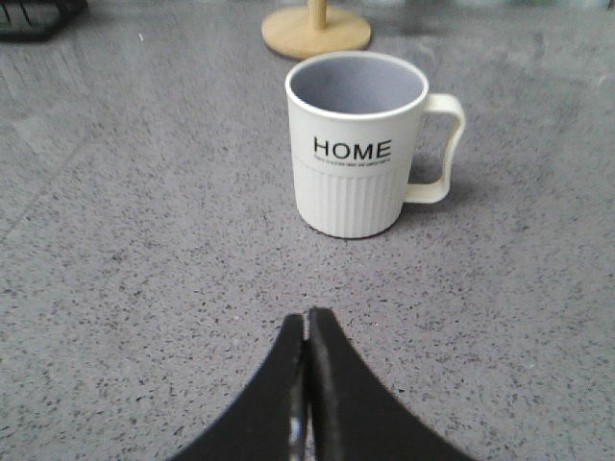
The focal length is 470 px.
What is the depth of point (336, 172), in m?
0.275
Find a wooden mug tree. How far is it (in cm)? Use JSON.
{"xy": [300, 33], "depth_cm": 53.1}
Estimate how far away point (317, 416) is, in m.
0.088
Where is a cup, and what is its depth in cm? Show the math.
Pixel: (357, 103)
Edges: (370, 52), (386, 229)
Size in pixels = sqrt((386 - 370)^2 + (229 - 52)^2) = 178 px
Real size: about 11.4 cm
Distance = focal length * real size / size in pixels = 470 * 11.4 / 178 = 30.1 cm
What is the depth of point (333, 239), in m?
0.315
